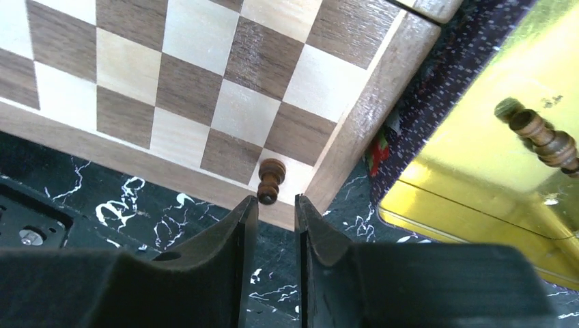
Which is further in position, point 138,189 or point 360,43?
point 138,189

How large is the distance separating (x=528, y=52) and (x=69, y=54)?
0.739ft

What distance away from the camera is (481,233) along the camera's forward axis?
8.18 inches

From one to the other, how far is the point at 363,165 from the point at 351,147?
40 millimetres

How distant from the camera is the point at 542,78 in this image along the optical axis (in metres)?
0.151

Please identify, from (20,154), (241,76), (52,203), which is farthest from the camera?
(52,203)

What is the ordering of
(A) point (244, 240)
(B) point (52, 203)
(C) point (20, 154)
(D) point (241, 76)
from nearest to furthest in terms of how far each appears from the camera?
(A) point (244, 240)
(D) point (241, 76)
(C) point (20, 154)
(B) point (52, 203)

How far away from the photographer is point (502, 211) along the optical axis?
20.2 centimetres

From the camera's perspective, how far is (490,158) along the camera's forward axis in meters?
0.180

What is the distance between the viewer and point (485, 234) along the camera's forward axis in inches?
8.17

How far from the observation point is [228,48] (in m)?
0.136

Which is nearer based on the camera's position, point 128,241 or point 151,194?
point 151,194

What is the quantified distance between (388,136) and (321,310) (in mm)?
116

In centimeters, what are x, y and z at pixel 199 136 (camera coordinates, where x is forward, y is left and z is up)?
(16.4, 5.0, 1.7)

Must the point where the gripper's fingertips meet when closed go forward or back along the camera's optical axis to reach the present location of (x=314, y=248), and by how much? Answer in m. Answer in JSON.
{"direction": "back", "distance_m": 0.069}

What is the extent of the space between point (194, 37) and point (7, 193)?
0.750 feet

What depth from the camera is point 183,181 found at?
18.5 centimetres

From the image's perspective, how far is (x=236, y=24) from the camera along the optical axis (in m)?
0.129

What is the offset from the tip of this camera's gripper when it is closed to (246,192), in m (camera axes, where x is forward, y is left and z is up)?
(0.036, 0.019, 0.002)

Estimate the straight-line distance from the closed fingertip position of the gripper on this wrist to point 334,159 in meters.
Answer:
0.043

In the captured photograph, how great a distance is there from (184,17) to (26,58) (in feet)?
0.286

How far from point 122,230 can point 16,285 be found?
0.256 m

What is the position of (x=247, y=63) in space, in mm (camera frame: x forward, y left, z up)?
(139, 20, 49)

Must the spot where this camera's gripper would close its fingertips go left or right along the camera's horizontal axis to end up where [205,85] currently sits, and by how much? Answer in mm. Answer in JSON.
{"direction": "left", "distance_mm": 34}

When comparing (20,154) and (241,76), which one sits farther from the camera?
(20,154)

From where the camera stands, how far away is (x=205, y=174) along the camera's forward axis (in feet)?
0.591

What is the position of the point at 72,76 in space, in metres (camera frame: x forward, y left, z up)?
(0.150, 0.112, 0.046)
